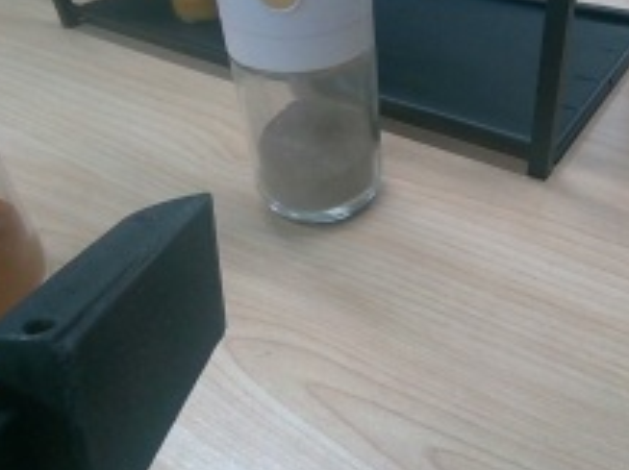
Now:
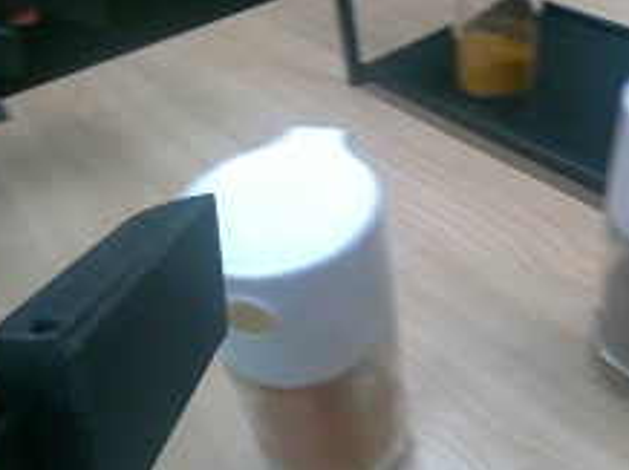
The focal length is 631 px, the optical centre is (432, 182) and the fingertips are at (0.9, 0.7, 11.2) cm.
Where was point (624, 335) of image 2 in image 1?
[275, 176]
